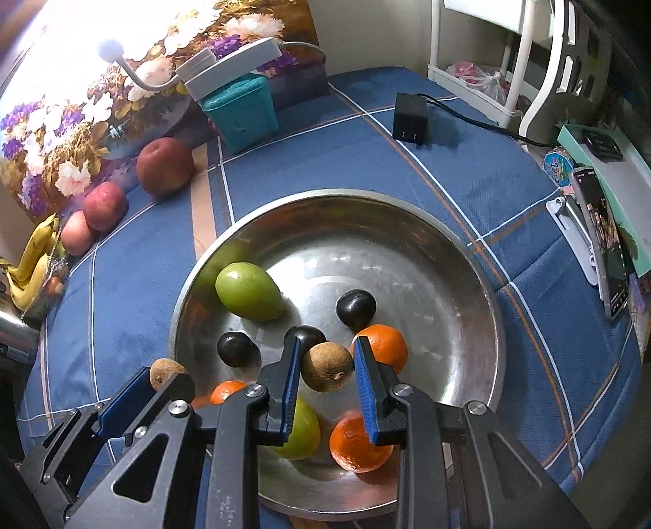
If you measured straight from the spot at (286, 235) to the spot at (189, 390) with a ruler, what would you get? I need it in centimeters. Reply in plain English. They're about 13.9 cm apart.
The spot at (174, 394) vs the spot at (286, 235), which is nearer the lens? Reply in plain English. The spot at (174, 394) is in front.
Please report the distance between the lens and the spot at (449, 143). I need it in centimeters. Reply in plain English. Somewhere near 24.5 cm.
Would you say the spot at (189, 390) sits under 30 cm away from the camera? Yep.
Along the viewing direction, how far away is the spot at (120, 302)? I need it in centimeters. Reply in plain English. Around 21.8 cm.
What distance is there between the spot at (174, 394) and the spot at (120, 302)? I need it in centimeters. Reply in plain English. Straight line: 19.9 cm.
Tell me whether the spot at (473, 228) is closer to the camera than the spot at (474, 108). Yep.
